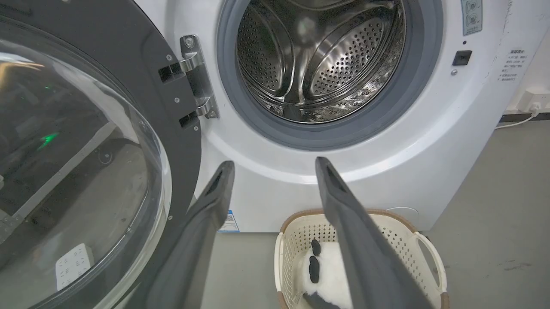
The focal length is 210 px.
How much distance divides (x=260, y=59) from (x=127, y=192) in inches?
21.65

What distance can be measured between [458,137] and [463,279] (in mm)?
379

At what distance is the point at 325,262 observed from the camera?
1.427ft

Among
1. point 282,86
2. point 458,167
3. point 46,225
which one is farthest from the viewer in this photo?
point 282,86

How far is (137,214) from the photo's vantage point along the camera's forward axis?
30.2 cm

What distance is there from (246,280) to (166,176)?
0.431m

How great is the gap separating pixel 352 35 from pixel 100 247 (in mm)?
756

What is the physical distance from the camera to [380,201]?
48.3cm

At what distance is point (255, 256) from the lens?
0.586m

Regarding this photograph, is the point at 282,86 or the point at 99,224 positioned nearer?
the point at 99,224

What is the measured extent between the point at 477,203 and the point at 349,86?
1.787 feet

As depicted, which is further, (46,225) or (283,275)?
(283,275)

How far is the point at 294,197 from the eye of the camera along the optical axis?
0.498 meters

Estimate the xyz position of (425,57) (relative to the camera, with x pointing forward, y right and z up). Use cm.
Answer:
(30.7, 22.9, 13.8)

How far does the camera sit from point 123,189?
290mm

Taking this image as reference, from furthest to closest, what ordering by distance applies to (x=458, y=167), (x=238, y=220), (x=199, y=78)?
1. (x=238, y=220)
2. (x=458, y=167)
3. (x=199, y=78)

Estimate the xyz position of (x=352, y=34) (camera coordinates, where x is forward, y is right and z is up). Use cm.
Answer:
(61.9, 23.8, 34.4)

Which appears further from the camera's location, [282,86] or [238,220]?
[282,86]

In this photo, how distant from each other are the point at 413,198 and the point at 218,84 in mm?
484

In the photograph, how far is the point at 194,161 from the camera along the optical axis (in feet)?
1.179

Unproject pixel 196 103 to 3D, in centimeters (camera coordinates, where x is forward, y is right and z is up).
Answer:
(36.4, -13.3, 8.0)

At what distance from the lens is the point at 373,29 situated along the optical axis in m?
0.606

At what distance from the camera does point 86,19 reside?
197mm
